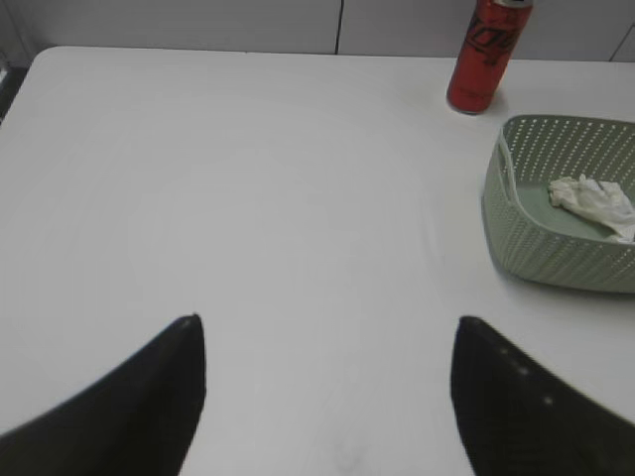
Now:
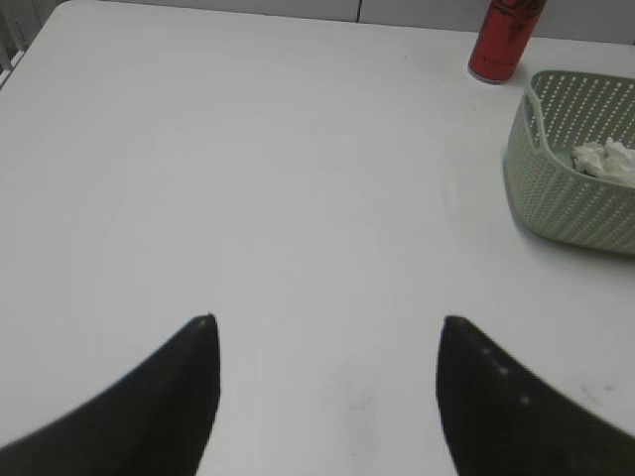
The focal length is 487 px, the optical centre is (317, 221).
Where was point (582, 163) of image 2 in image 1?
[558, 198]
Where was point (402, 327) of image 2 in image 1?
[388, 380]
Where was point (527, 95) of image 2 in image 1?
[499, 144]
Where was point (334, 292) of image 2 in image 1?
[323, 346]
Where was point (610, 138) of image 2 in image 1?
[583, 174]
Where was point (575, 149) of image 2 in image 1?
[551, 183]
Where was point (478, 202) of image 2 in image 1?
[458, 244]
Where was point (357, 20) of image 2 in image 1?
[336, 52]
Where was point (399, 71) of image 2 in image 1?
[379, 107]
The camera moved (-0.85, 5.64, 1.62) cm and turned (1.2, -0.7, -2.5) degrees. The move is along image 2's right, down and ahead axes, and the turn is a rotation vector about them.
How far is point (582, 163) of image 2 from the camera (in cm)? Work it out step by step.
In image 1: (558, 198)
Lens distortion: small
With the camera's turn undone = (558, 198) rotated by (-1.2, 0.7, 2.5) degrees = (566, 219)
Parallax in y = 219 - 163 = 56 px
Pixels from centre = 219 - 221 = -2 px
Depth = (focal length * move down - pixels from centre * move ahead) / parallax = (487 * 5.64 - (-2) * 1.62) / 56 = (2746.68 - (-3.24)) / 56 = 2749.92 / 56 = 49.1 cm
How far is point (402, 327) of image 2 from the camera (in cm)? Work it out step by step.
In image 1: (388, 380)
Lens distortion: small
With the camera's turn undone = (388, 380) rotated by (-1.2, 0.7, 2.5) degrees = (387, 395)
Parallax in y = 395 - 327 = 68 px
Pixels from centre = 395 - 221 = 174 px
Depth = (focal length * move down - pixels from centre * move ahead) / parallax = (487 * 5.64 - 174 * 1.62) / 68 = (2746.68 - 281.88) / 68 = 2464.8 / 68 = 36.2 cm
